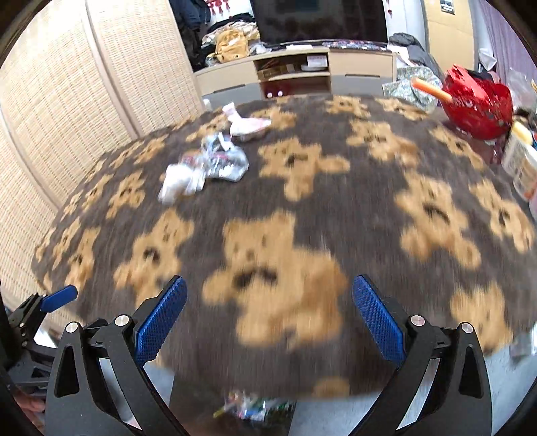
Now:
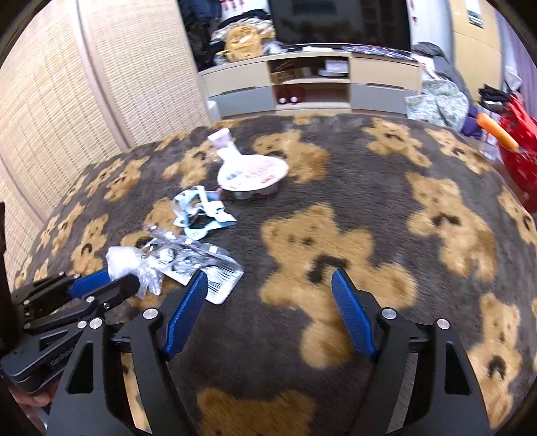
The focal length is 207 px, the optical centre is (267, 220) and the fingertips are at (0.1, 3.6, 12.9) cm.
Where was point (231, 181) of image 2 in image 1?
[238, 131]
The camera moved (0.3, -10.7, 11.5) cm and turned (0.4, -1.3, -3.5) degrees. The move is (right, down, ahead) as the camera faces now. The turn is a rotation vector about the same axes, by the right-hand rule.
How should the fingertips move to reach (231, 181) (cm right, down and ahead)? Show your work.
Same point in image 1: (238, 131)
Lens distortion: too large to triangulate
Depth ≈ 19.9 cm
Right of the camera ≈ -3.6 cm
Down from the camera ≈ -3.9 cm
Offset = (right, down, depth) - fingertips = (-3.6, -3.9, 19.9) - (0.1, 3.6, 12.9) = (-3.7, -7.5, 7.0) cm
Would the fingertips close on that exact spot? no
